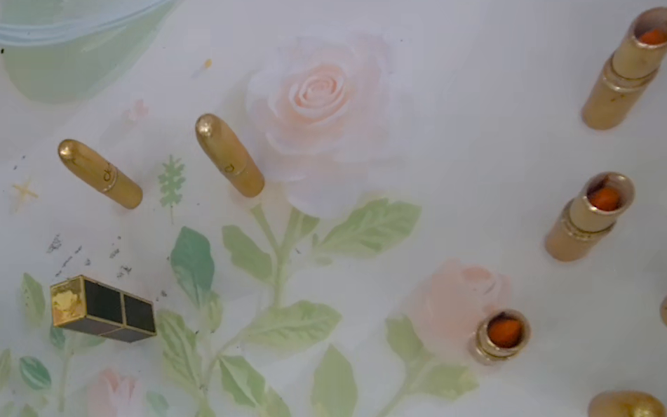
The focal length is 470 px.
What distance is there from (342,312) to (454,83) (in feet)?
0.452

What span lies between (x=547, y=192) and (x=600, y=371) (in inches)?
3.40

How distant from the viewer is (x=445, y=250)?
0.920 feet

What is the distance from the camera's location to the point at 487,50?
1.034 feet

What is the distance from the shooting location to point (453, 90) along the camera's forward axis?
12.24 inches

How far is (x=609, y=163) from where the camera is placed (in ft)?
0.924

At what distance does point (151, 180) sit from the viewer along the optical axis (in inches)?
13.09

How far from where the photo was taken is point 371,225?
0.292m

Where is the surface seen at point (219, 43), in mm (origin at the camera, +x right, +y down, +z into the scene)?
(-86, -109, 357)

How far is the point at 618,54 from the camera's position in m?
0.253

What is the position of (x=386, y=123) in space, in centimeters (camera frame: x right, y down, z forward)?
(2.8, -4.4, 31.2)

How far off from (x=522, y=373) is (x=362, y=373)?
77 mm

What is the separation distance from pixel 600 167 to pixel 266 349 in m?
0.193

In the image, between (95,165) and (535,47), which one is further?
(535,47)

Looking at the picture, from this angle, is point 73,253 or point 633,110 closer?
point 633,110

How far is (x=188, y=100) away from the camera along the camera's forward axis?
34.8 cm

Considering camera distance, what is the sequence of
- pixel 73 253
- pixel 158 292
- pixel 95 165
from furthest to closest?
pixel 73 253
pixel 158 292
pixel 95 165

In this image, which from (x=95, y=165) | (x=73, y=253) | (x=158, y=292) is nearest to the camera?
(x=95, y=165)

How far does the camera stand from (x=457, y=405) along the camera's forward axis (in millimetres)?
252

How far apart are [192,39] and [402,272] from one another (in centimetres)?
22.5

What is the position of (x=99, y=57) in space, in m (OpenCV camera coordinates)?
(-0.192, -0.115, 0.379)

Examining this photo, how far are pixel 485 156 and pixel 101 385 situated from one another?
0.896ft

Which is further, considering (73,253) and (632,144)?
(73,253)
